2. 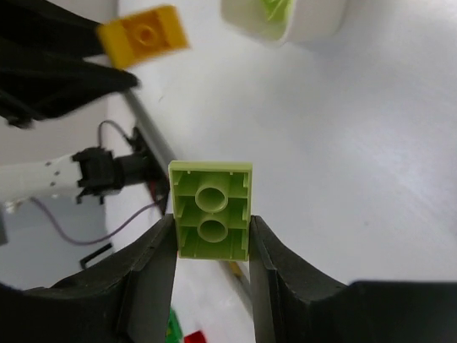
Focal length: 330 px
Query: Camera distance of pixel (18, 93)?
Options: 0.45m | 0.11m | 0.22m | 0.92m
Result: 0.22m
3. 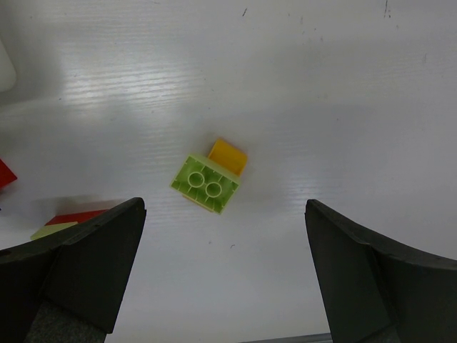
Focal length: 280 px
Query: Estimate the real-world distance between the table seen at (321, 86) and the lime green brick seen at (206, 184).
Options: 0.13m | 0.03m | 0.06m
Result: 0.13m
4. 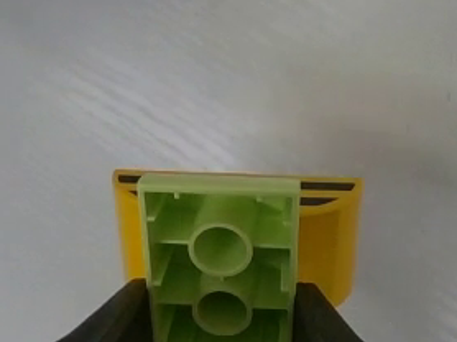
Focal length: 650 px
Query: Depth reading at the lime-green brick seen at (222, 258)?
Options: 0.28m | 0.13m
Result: 0.13m
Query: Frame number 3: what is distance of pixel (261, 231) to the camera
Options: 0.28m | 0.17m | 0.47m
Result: 0.28m
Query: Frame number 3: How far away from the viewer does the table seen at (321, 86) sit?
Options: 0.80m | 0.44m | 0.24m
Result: 0.24m
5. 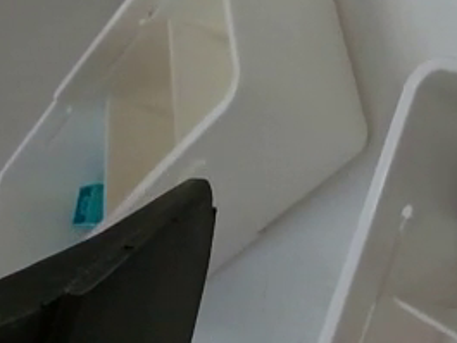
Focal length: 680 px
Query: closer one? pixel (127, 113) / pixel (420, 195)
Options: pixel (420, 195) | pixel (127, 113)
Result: pixel (420, 195)
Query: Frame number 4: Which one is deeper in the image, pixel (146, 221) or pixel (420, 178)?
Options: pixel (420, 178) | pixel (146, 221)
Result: pixel (420, 178)
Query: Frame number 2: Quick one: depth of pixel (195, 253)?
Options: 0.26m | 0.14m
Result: 0.14m
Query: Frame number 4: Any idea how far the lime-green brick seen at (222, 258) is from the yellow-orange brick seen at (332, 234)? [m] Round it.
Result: 0.03m
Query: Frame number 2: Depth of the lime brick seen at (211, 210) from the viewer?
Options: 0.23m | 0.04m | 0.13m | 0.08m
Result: 0.13m
